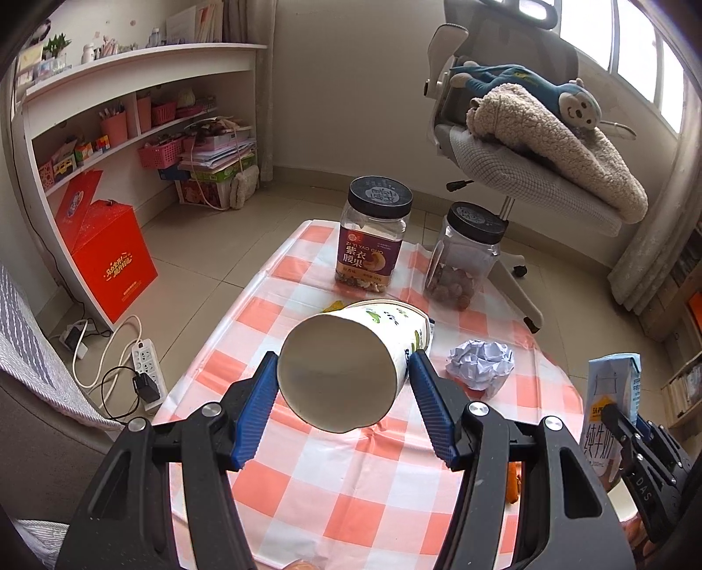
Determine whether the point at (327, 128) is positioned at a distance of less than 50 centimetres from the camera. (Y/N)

N

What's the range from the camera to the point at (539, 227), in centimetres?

108.9 centimetres

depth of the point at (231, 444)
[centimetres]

6.3 centimetres

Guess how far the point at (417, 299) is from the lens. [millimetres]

443 millimetres

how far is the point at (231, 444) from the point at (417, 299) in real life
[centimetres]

41.0 centimetres

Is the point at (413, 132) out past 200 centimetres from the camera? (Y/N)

N

